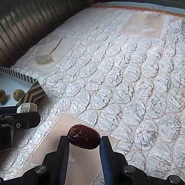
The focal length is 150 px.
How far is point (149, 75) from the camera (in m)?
0.227
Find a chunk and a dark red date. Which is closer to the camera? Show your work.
Chunk: at (27, 107), depth ~ 17.6 cm
Dark red date: at (84, 136), depth ~ 12.1 cm
Comparison: 12.1 < 17.6
Answer: dark red date
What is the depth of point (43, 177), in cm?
7.3
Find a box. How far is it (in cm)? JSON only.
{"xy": [32, 92], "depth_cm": 23.9}
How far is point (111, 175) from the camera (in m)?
0.075
